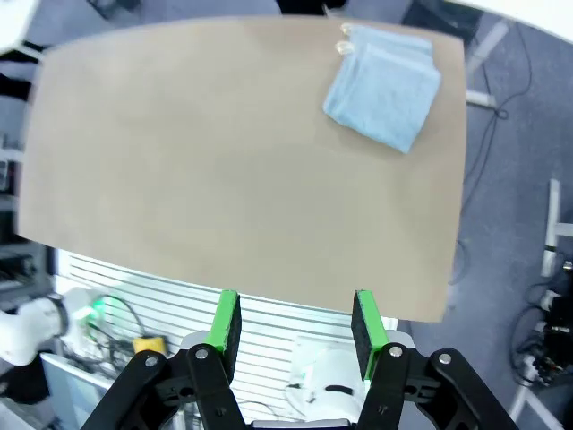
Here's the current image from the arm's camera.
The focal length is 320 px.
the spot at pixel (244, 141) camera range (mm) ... 635
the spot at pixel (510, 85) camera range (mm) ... 1306
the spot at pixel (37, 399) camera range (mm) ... 1374
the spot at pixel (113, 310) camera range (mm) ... 863
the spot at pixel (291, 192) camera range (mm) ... 623
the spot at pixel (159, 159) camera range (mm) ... 670
